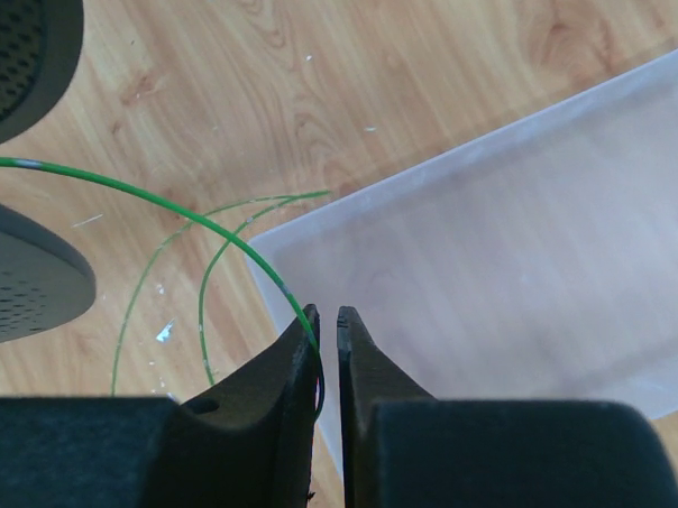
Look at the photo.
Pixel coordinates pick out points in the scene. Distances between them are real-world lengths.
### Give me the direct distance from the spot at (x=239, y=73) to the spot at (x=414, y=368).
roughly 228 millimetres

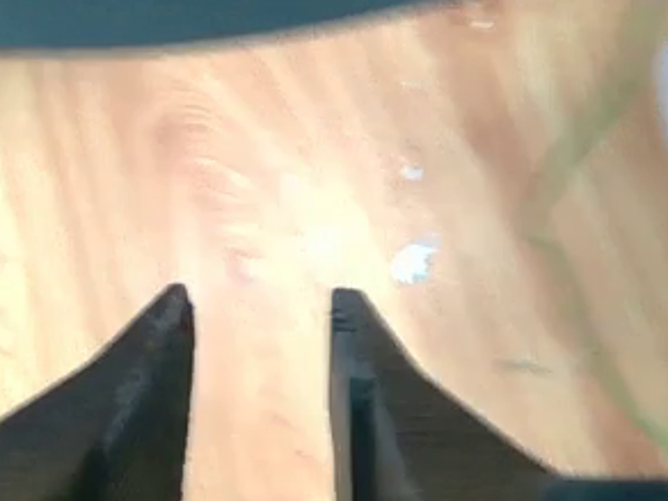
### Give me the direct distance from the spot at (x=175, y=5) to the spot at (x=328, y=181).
roughly 240 millimetres

